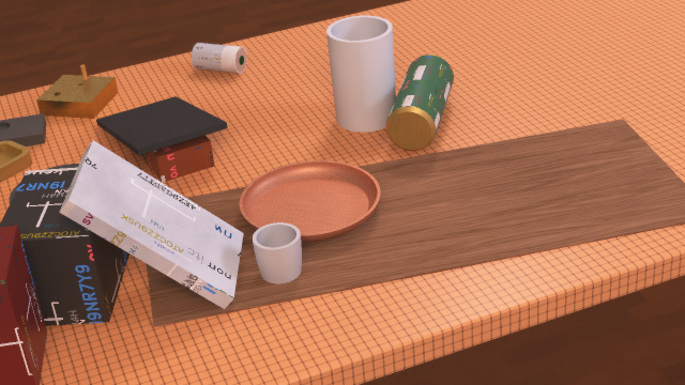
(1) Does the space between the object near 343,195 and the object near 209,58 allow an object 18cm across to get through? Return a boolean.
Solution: True
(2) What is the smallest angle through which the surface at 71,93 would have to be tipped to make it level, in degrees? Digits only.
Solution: 0
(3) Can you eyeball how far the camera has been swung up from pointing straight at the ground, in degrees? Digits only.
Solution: 58
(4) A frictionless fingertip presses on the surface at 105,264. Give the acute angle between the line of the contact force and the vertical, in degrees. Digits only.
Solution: 90
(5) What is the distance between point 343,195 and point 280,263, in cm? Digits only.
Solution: 15
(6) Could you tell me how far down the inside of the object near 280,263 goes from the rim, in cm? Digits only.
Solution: 4
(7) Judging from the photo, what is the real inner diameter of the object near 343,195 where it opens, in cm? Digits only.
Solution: 13
